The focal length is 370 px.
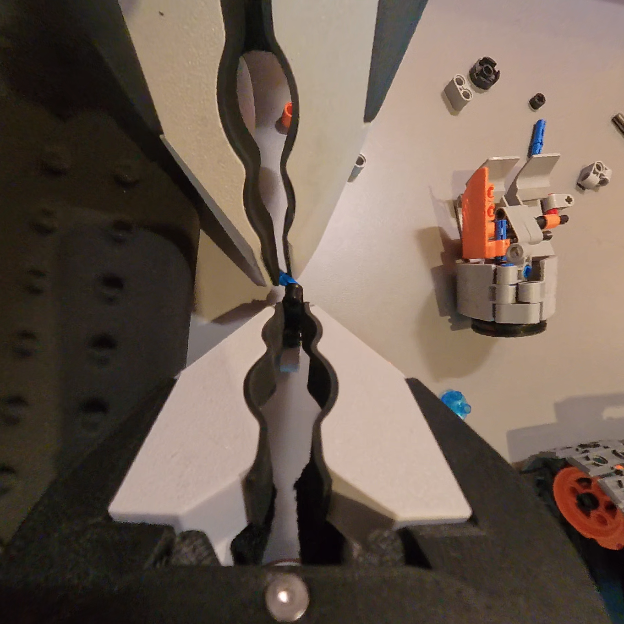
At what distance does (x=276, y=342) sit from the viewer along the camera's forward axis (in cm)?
12.7

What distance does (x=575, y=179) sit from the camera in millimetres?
237

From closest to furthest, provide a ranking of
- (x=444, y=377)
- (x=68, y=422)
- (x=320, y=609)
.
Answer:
(x=320, y=609) → (x=68, y=422) → (x=444, y=377)

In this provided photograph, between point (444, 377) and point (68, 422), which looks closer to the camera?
point (68, 422)

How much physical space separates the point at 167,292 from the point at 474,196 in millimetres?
142

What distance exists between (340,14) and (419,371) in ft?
0.464

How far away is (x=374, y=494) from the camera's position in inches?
2.56

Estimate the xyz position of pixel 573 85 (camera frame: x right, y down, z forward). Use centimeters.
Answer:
(16.0, -13.8, 25.1)

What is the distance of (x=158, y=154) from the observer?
14.3 centimetres

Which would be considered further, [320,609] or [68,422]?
[68,422]

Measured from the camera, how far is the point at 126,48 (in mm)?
98

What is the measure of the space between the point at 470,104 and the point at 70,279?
0.223 metres

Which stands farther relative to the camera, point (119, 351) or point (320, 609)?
point (119, 351)

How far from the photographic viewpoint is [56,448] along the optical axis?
0.113 meters

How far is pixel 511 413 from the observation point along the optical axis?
0.194 meters

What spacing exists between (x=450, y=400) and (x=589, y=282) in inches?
4.74

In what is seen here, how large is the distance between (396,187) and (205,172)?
11.4cm

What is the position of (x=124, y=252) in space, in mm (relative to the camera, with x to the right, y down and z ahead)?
(-68, -21, 132)

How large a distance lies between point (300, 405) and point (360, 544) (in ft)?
0.307

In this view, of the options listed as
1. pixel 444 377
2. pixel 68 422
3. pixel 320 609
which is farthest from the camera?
pixel 444 377

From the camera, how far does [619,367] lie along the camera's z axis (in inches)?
8.71

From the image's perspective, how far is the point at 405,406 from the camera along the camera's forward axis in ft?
0.282

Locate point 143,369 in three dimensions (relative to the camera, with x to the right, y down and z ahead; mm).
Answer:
(-60, 21, 126)
